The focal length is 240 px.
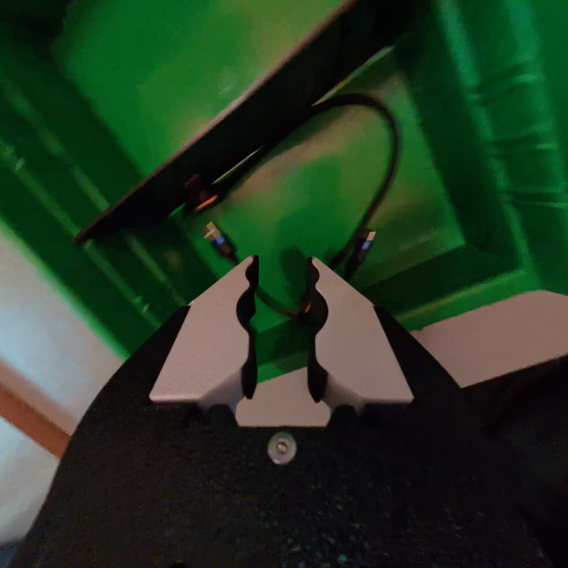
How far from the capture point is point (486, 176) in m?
0.118

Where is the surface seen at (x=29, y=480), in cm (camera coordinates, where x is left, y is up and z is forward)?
(43.8, -33.8, 41.0)

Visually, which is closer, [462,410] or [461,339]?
[462,410]

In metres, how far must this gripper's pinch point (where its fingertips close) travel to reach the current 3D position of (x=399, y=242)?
0.091

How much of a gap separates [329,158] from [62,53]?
195 millimetres

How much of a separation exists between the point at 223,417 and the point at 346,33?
13.8cm

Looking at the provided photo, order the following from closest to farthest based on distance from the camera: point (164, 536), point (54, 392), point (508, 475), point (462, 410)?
point (164, 536) → point (462, 410) → point (508, 475) → point (54, 392)

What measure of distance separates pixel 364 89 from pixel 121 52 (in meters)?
0.160

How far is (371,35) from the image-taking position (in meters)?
0.106

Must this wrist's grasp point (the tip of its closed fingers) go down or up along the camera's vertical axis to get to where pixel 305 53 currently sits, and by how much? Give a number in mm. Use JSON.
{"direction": "up", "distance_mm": 68}

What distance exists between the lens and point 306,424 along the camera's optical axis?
0.274 metres

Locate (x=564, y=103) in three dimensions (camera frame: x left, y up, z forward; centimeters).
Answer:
(-8.8, 5.6, 7.5)

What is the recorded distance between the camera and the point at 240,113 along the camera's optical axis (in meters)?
0.097

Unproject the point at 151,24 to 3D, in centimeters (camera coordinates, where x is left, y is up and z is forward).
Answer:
(8.3, 16.2, 14.9)

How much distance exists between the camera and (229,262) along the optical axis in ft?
0.673

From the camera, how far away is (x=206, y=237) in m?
0.194

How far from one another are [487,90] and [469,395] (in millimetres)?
311

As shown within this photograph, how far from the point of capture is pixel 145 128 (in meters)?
0.174

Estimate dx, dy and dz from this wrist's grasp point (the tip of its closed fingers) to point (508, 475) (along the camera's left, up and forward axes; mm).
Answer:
(-245, -223, 107)

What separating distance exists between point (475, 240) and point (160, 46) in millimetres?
240

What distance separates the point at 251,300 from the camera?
109mm

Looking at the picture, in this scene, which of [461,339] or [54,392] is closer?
[461,339]

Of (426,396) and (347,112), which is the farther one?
(347,112)

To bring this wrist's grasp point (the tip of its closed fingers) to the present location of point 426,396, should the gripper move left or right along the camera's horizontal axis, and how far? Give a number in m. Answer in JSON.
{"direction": "right", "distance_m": 0.038}

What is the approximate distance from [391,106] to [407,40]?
3.0 cm

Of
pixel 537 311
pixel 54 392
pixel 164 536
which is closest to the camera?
pixel 164 536

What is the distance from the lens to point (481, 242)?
0.151m
